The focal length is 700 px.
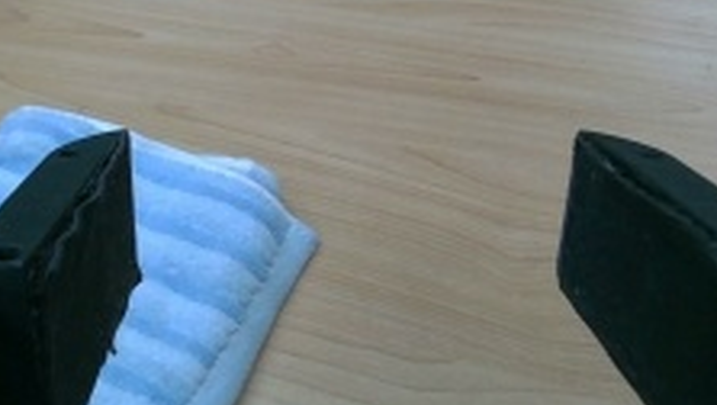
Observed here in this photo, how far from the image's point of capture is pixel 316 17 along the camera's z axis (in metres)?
0.370

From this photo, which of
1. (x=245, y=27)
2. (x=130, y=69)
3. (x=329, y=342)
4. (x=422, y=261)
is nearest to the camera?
(x=329, y=342)

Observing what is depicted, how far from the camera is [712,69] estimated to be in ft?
1.127

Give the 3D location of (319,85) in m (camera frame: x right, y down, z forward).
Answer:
(-0.019, -0.056, 0.329)

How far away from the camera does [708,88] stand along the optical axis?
0.333 m

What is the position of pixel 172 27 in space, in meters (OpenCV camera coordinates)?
(-0.100, -0.094, 0.362)

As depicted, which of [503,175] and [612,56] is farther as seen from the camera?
[612,56]

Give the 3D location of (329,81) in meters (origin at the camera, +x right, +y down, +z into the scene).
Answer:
(-0.014, -0.058, 0.331)

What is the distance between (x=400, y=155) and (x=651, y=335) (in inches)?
8.53

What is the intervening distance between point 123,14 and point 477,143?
8.15 inches

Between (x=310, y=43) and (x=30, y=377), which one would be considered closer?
(x=30, y=377)

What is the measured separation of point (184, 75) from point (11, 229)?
0.276 metres

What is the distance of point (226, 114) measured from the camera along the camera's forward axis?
0.313 meters

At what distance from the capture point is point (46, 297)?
6.7cm

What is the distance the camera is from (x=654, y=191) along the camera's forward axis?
3.31 inches

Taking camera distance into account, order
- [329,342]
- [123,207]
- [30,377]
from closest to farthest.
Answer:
1. [30,377]
2. [123,207]
3. [329,342]

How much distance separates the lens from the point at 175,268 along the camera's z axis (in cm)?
23.3

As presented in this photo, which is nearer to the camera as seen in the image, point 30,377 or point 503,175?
point 30,377

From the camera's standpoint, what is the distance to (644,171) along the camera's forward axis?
8.8 centimetres

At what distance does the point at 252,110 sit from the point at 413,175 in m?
0.081

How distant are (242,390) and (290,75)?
0.535 feet

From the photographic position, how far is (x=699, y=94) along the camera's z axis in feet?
1.080

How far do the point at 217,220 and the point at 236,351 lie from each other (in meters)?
0.048
